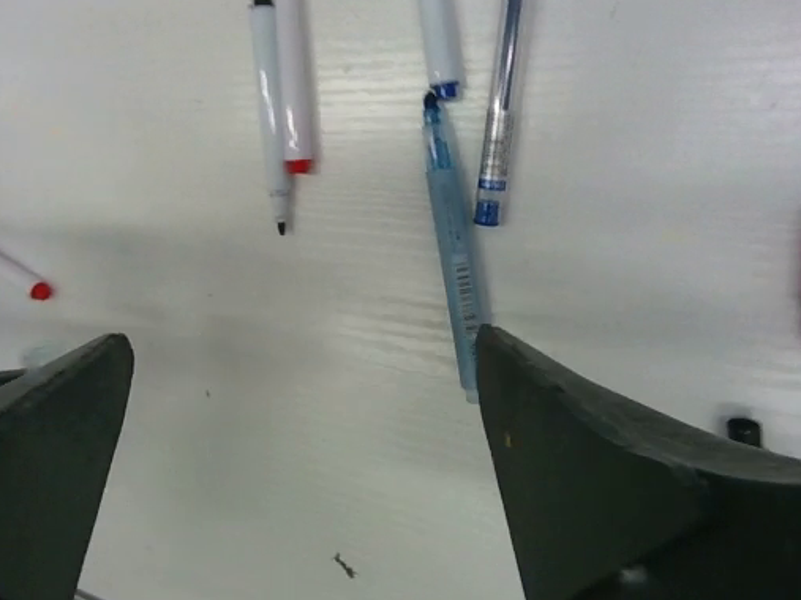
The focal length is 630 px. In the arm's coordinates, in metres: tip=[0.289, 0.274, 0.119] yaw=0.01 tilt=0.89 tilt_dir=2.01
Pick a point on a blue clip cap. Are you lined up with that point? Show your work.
Blue clip cap: pixel (449, 90)
Spot straight below the gripper: (419, 296)
Error right in the image ≈ 0.013 m
Error up in the image ≈ 0.070 m
Image right, in the arm's axes = (cos(yaw), sin(yaw)) = (cos(0.01), sin(0.01)) = (1.000, 0.010)
Image up, in the arm's axes = (-sin(yaw), cos(yaw)) = (-0.010, 1.000)
Move = error right × image right + error up × image up = 0.013 × (1.000, 0.010) + 0.070 × (-0.010, 1.000) = (0.012, 0.070) m
New position = tip + move = (0.289, 0.274) + (0.012, 0.070) = (0.301, 0.344) m
Distance to move = √(0.012² + 0.070²) = 0.071 m
Lined up (within 0.02 m)? 0.071 ≥ 0.02, so no
